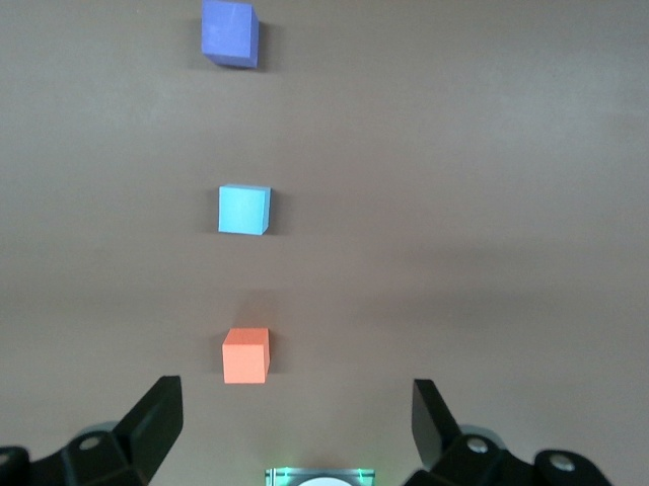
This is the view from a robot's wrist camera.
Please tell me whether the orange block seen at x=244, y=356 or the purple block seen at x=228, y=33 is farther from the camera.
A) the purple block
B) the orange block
B
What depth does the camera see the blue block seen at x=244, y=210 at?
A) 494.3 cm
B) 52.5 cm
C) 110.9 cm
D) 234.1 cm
B
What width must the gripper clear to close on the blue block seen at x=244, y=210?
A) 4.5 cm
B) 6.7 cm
B
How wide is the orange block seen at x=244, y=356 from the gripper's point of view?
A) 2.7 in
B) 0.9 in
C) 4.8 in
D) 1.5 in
A
